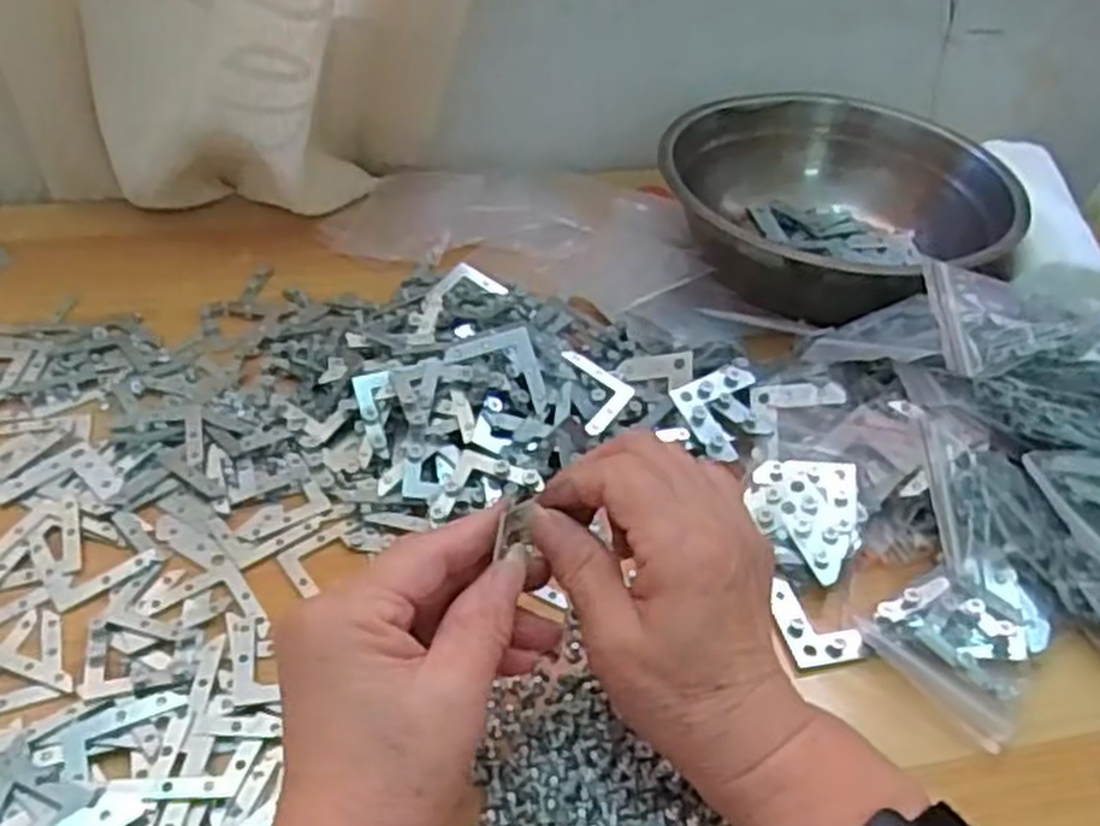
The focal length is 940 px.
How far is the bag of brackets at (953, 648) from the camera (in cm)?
37.4
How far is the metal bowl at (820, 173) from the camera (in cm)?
57.4
